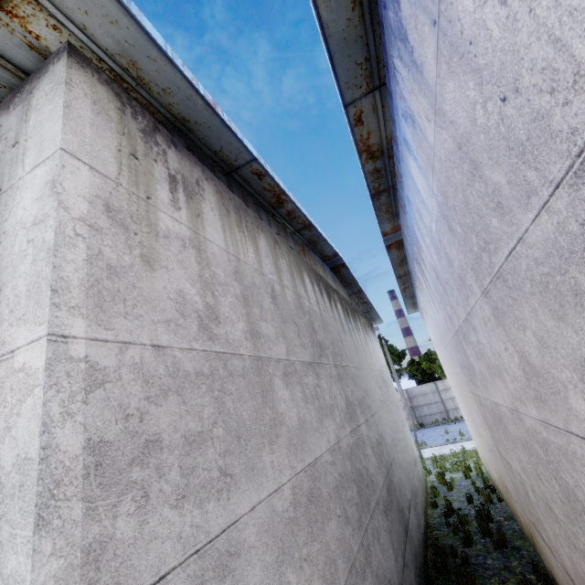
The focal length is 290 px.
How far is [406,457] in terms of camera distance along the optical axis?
35.7 ft

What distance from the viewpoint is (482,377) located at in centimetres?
525

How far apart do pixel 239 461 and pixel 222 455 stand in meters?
0.25

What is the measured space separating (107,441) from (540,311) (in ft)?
9.56

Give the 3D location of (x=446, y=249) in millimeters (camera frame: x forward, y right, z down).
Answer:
(4137, 2178, -601)

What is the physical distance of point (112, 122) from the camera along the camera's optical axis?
2.67 m

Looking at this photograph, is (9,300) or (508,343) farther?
(508,343)

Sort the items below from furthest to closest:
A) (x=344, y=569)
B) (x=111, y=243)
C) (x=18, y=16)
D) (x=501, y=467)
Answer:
(x=501, y=467) → (x=344, y=569) → (x=18, y=16) → (x=111, y=243)

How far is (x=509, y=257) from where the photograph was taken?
221 cm

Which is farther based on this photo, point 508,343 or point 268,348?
point 268,348

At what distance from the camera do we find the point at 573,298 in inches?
63.6

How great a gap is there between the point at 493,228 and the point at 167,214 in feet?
9.57

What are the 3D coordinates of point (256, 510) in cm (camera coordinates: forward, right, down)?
(257, -32, 191)

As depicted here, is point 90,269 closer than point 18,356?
No

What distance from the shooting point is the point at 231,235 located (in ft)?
13.5

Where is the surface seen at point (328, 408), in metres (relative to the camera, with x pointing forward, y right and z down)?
(5.17, 0.64, 2.04)

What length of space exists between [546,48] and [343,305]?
922 cm

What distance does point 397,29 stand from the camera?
2688mm

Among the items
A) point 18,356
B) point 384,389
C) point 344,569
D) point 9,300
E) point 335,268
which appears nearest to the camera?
point 18,356

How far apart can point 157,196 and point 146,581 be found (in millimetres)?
2878

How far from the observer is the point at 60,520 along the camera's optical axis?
4.45 feet

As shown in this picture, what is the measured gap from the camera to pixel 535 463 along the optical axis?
12.8ft

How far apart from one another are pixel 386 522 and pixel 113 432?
6296mm
